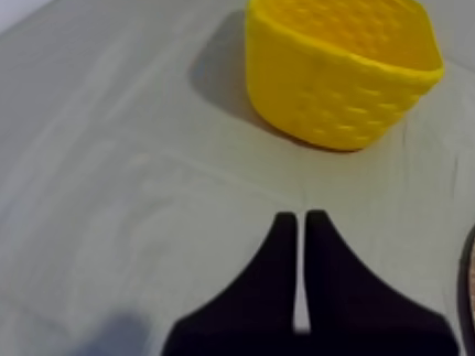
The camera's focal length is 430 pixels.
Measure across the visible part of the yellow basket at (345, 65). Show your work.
Actual size ≈ 16.9 cm
Edges: (246, 18), (420, 95)
Apparent size = √((420 - 246)² + (95 - 18)²) = 190 px
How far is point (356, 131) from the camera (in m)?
0.40
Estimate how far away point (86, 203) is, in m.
0.31
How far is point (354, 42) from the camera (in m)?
0.55
